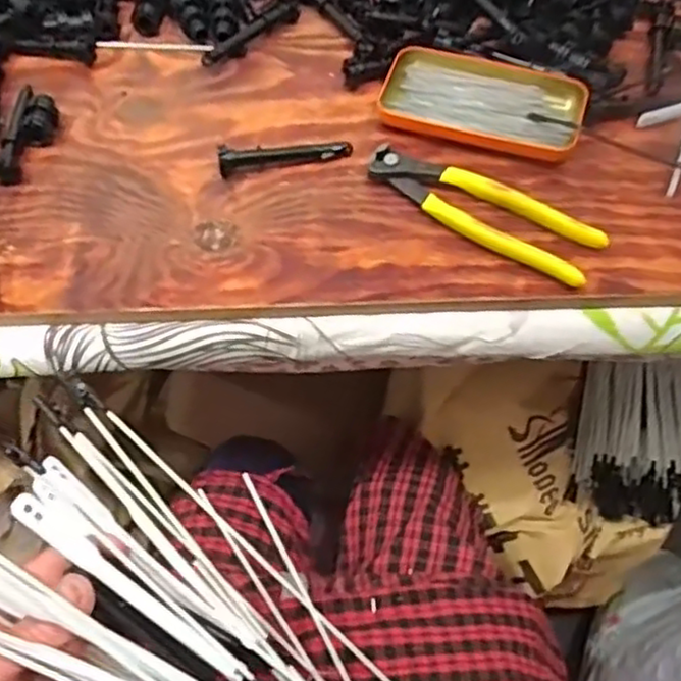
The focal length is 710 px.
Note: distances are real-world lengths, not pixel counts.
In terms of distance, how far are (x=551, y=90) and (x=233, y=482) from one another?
0.416 metres

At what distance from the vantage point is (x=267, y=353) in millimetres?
470

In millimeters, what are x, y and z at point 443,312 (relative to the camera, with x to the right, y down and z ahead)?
(67, -18, 459)

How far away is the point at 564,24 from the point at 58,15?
0.398 metres

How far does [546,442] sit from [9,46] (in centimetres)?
61.4

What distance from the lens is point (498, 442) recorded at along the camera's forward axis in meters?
0.738

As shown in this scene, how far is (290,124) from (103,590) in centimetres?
35.1

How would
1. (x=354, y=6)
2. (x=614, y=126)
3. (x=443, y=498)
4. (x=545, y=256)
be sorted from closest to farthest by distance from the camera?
(x=545, y=256) → (x=614, y=126) → (x=354, y=6) → (x=443, y=498)

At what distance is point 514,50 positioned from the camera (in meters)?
0.540

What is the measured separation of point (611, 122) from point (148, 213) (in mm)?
339

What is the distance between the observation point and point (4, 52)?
56.1cm

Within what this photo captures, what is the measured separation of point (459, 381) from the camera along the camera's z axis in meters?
0.735

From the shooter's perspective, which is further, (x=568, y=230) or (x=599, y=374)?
(x=599, y=374)

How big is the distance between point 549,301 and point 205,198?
0.245 meters

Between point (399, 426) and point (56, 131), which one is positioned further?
point (399, 426)

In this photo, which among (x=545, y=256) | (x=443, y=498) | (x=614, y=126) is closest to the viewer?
(x=545, y=256)

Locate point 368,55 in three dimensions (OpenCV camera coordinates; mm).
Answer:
(22, -219, 543)

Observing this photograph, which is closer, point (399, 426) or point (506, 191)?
point (506, 191)

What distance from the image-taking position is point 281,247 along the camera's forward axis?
0.474 metres

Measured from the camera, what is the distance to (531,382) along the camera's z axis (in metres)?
0.759

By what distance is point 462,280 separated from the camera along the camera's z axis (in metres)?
0.457

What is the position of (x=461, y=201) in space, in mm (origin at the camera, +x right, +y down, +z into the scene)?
(84, -96, 490)

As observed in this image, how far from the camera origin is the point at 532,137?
1.689ft
